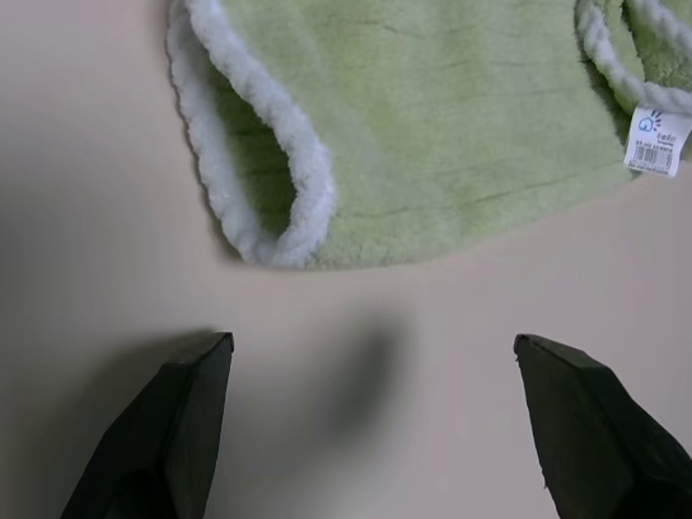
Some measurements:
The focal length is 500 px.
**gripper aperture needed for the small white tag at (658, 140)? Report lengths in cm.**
1.9 cm

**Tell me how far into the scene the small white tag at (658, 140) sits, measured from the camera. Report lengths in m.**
0.182 m

